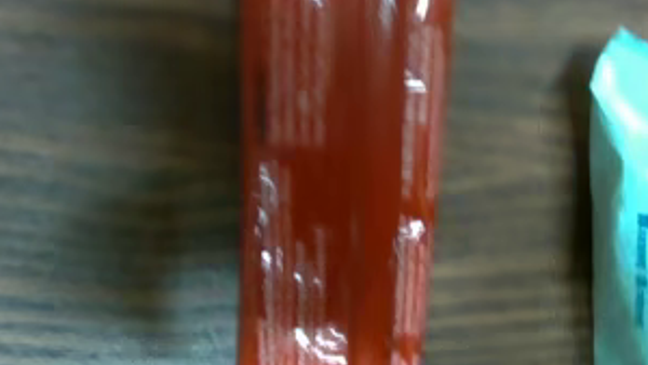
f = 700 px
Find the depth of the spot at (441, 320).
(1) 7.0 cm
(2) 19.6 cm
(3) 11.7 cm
(3)

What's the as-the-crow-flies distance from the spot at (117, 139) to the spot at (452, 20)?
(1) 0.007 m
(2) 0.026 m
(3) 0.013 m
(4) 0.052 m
(4)

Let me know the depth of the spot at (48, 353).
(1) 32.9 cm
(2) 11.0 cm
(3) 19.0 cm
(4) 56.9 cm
(2)

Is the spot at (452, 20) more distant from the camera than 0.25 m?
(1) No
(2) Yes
(1)

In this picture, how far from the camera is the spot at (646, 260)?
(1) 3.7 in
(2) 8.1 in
(1)

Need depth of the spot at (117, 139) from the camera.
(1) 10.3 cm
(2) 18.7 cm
(1)

